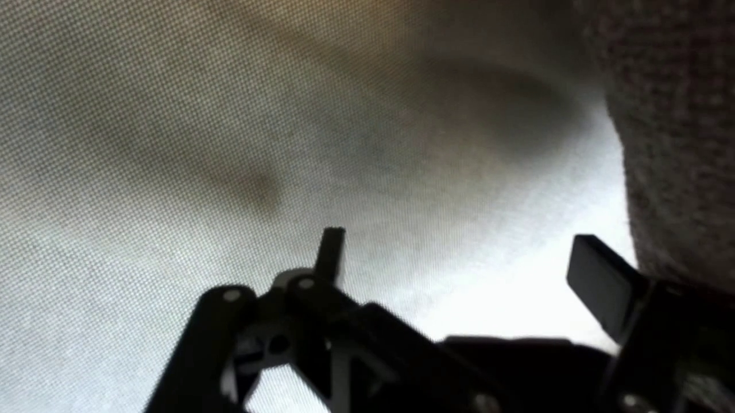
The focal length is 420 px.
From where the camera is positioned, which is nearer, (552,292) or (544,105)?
(544,105)

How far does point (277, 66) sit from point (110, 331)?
121 millimetres

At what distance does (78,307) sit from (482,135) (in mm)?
182

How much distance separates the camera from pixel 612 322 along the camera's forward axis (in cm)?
13.1

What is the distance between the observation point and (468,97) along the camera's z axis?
190 mm

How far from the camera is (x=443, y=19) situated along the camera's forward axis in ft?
0.562

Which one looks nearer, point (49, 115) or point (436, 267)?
point (49, 115)

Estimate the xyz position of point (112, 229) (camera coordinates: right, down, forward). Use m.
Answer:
(-0.094, 0.008, 0.153)

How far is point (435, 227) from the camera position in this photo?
21.1cm

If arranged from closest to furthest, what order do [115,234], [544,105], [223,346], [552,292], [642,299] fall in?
[223,346] → [642,299] → [115,234] → [544,105] → [552,292]

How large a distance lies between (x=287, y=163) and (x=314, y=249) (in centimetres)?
4.3

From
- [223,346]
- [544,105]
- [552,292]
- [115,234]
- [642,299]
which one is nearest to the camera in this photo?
[223,346]

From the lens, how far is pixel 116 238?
0.507 ft

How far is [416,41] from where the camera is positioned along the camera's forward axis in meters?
0.170

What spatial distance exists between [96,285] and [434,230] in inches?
5.76

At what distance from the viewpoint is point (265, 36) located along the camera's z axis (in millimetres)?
148

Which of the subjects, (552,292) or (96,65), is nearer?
(96,65)

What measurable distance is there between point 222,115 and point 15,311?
0.333 ft

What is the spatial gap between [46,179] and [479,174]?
17.6cm

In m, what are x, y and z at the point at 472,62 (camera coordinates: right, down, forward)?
(0.044, -0.063, 0.184)

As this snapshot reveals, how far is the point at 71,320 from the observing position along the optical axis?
15.8cm

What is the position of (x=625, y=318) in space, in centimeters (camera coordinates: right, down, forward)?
(7.5, 3.3, 12.5)

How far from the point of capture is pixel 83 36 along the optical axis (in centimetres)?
13.0
